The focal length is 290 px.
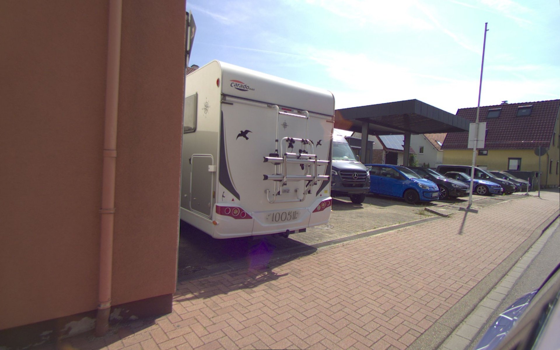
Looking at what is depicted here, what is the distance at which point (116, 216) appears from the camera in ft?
21.7

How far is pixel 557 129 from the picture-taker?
1096 inches

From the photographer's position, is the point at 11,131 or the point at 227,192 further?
the point at 227,192

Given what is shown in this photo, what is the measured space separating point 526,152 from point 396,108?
25.0 m

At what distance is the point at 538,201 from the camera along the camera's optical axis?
14.1 metres

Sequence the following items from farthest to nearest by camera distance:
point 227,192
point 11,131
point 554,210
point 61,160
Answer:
point 554,210, point 227,192, point 61,160, point 11,131

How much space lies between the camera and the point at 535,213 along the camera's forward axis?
33.4 ft

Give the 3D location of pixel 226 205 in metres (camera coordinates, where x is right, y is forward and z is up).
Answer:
(-0.67, 3.93, -0.44)

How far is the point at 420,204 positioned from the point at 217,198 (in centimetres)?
977

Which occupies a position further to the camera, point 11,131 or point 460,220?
point 460,220

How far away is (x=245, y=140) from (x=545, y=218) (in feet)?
35.5

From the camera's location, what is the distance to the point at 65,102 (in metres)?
2.06

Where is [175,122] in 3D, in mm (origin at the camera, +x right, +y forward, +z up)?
(-1224, 3501, 568)

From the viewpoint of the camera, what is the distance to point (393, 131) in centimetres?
2229

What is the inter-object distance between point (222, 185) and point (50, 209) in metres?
2.07

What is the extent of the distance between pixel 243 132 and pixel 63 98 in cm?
228

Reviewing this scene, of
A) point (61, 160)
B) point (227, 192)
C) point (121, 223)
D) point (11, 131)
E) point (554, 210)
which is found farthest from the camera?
point (554, 210)

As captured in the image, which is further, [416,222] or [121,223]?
[416,222]

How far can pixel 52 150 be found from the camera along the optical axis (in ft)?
6.63

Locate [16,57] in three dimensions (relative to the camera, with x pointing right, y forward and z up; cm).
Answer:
(-168, 187, 71)

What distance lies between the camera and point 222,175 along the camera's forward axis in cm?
390

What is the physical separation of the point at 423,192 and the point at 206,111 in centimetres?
990

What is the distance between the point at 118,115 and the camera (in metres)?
2.67
